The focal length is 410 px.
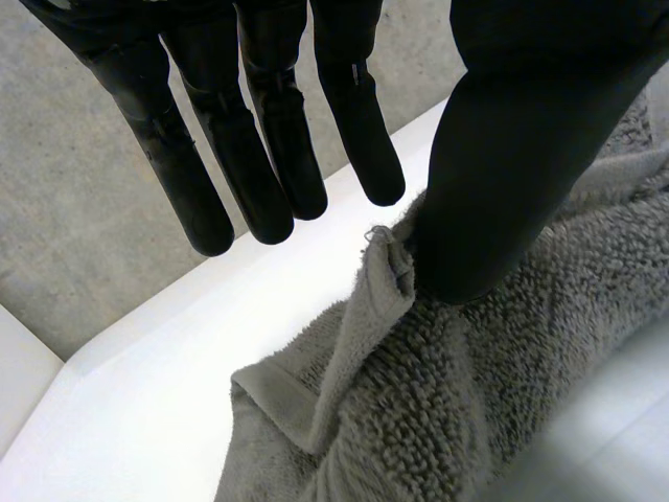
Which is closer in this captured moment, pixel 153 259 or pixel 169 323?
pixel 169 323

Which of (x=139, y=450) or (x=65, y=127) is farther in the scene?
(x=65, y=127)

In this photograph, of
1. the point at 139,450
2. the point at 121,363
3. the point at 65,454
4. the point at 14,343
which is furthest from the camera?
the point at 14,343

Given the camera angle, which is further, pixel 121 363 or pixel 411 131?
pixel 411 131

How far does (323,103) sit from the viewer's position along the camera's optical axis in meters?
0.60

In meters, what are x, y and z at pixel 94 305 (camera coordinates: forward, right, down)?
(0.578, -0.342, 0.073)

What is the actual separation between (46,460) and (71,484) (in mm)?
77

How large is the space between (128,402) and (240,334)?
114 mm

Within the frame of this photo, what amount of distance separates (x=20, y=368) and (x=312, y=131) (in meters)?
0.48

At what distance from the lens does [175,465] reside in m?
0.24

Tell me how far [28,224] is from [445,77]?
24.93 inches

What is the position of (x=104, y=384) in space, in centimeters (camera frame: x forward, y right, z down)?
(40.9, -23.2, 13.1)

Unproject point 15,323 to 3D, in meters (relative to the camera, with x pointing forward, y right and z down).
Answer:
(0.531, -0.418, 0.090)

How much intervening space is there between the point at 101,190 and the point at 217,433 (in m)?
0.43

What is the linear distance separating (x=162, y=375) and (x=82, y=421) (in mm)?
87

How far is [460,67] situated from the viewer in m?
0.65

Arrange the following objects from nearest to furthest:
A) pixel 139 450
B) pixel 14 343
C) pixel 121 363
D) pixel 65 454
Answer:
pixel 139 450 → pixel 65 454 → pixel 121 363 → pixel 14 343

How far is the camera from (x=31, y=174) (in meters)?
0.52

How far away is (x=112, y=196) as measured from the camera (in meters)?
0.55

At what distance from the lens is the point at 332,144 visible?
2.035ft

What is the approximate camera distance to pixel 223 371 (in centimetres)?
30.0

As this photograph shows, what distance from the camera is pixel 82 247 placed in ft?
1.82

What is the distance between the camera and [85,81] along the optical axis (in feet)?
1.67
